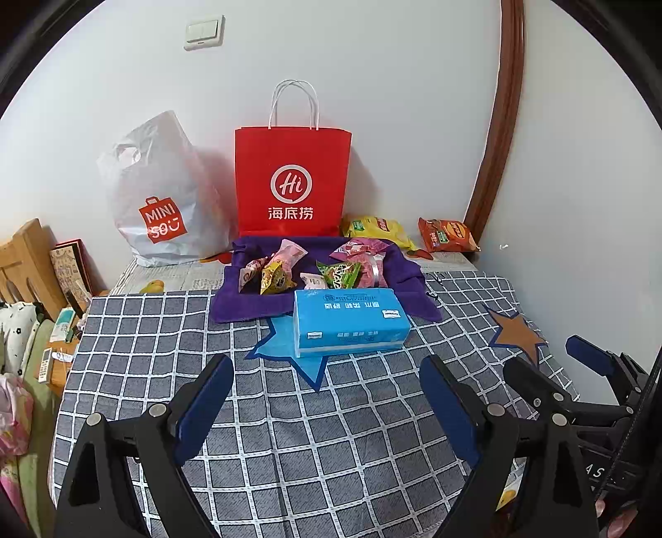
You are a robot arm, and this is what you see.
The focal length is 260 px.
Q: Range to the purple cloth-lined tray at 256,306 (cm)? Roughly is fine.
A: 38
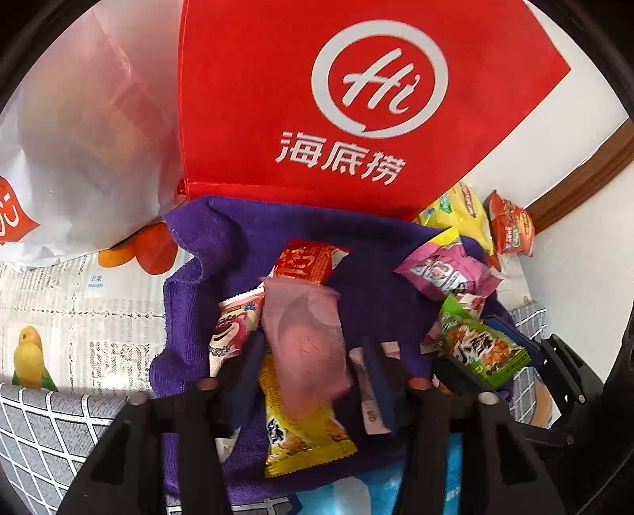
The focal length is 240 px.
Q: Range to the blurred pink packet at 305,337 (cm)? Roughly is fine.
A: 14
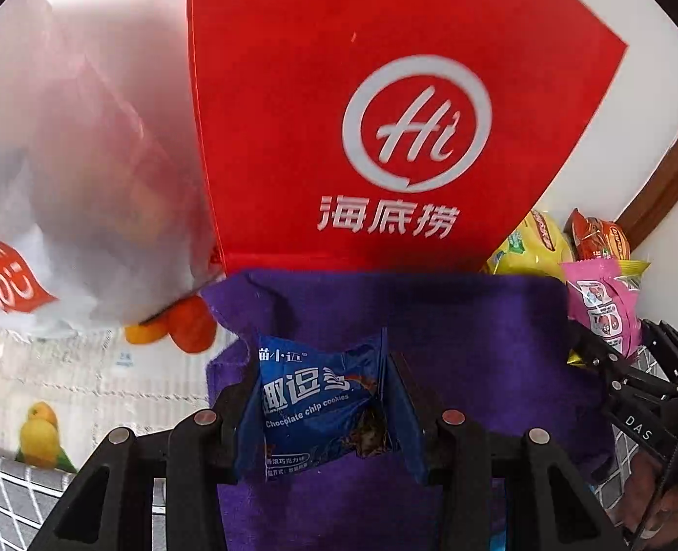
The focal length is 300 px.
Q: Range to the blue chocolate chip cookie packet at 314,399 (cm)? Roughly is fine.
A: 10
